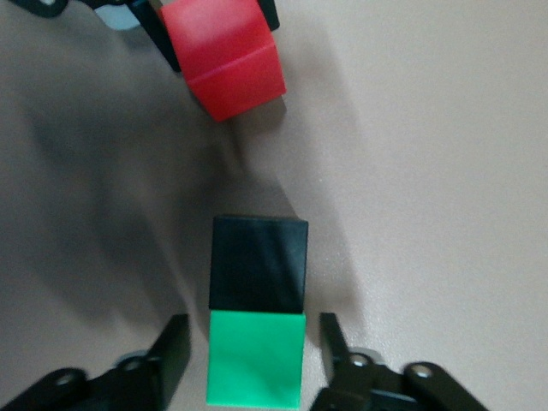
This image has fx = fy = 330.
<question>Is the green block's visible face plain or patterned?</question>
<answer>Plain</answer>
<question>Camera-to-green cube at [256, 360] range?</question>
<answer>0.113 metres</answer>
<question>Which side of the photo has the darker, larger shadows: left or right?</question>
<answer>Left</answer>
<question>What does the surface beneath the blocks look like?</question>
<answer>Smooth, pale grey</answer>
